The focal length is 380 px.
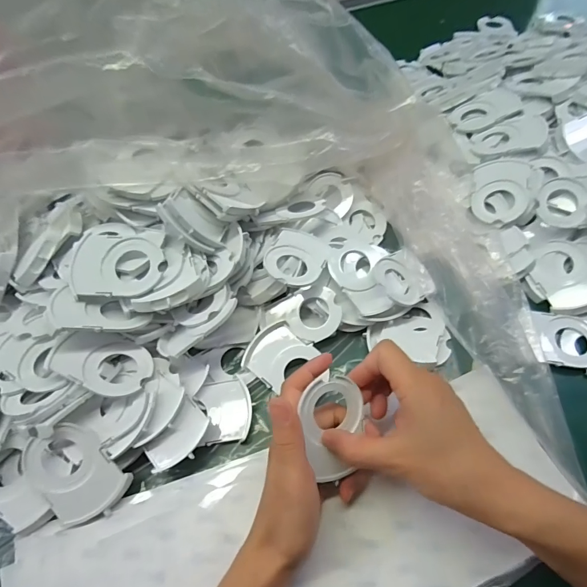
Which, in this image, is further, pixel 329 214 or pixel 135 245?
pixel 329 214

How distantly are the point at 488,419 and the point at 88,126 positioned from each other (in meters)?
0.520

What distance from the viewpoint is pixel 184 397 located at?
0.320 m

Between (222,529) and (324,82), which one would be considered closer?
(222,529)

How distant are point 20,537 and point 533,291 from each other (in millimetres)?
499

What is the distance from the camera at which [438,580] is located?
243 millimetres

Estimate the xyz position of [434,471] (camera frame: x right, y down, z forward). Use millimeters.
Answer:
(87, 111, 220)

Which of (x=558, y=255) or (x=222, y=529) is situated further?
(x=558, y=255)

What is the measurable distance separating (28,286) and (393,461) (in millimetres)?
344

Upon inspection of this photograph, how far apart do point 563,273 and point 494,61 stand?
1.084 ft

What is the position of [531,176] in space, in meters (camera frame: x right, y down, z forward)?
(0.247, -0.119, 0.393)

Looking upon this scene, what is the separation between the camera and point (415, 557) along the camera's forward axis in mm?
254

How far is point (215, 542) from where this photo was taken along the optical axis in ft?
0.909

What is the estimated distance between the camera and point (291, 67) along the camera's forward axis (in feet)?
1.316

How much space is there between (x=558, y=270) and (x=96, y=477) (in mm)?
458

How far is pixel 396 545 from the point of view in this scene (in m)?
0.260

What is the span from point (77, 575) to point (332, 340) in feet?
0.903

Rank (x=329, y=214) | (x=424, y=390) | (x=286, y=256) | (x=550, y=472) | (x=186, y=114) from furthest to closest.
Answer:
(x=186, y=114) → (x=329, y=214) → (x=286, y=256) → (x=550, y=472) → (x=424, y=390)

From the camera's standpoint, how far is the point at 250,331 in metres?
0.368

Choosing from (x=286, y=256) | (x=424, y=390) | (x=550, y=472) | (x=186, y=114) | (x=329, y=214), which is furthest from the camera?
(x=186, y=114)

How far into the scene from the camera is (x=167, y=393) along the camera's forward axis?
0.317m

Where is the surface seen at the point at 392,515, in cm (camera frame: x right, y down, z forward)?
(7.6, 17.2, 27.1)

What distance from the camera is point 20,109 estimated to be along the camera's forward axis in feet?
1.427
